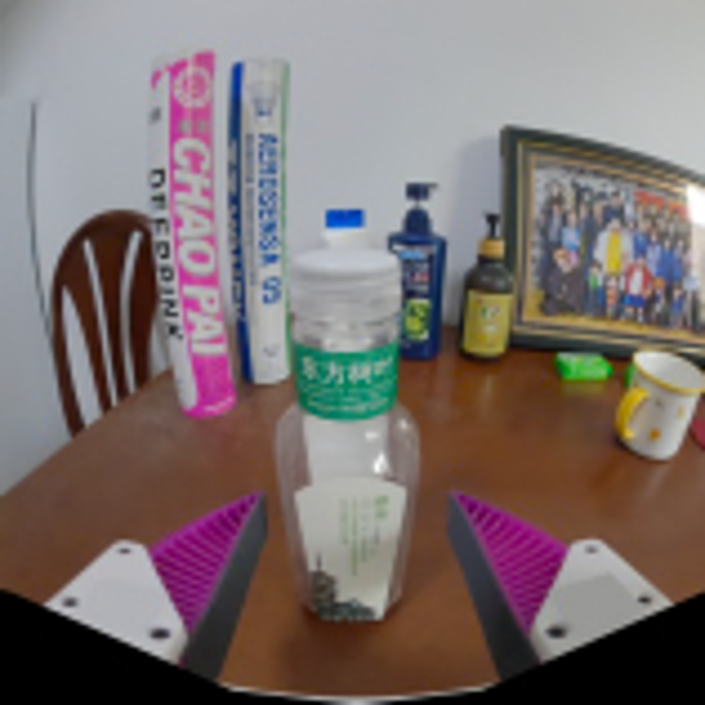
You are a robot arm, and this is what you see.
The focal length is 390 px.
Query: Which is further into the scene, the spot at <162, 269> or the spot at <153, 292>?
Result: the spot at <153, 292>
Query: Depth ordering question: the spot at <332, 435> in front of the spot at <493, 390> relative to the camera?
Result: yes
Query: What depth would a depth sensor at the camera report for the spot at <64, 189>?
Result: roughly 710 mm
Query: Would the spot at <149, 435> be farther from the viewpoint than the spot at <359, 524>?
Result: yes
